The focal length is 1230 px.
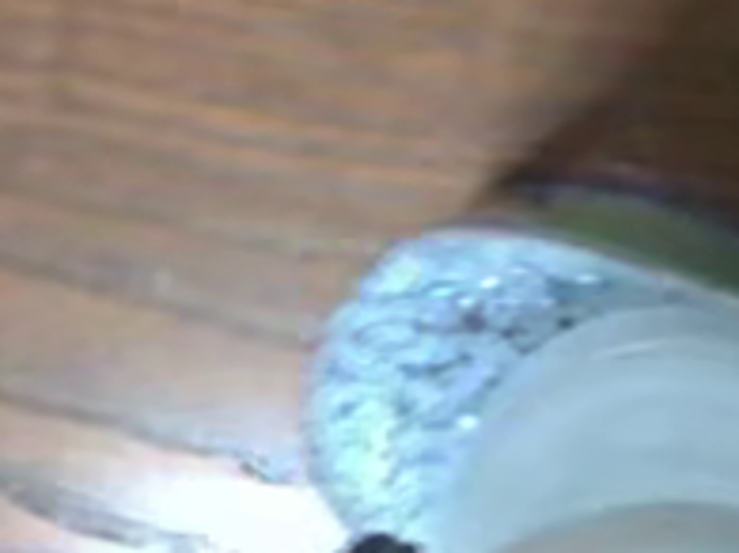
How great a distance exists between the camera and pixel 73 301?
0.812ft

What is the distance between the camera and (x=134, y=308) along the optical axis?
24.5cm

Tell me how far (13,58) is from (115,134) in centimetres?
2.3

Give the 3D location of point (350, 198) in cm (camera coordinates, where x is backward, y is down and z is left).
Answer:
(-23.3, -1.4, 0.3)

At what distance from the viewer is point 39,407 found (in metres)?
0.252

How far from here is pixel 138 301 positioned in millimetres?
245

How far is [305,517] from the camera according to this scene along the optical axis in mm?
243

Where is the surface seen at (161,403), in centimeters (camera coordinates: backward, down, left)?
(-24.6, 2.3, 3.7)

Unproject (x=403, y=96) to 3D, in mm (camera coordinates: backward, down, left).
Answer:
(-228, -33, -7)

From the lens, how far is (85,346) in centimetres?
24.8

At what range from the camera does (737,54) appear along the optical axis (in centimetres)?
21.3

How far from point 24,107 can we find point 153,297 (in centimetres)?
4.2

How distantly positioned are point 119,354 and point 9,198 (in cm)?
3.5

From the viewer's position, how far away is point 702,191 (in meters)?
0.218

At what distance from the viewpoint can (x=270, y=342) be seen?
24.0cm

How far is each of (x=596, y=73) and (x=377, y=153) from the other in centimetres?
4.3
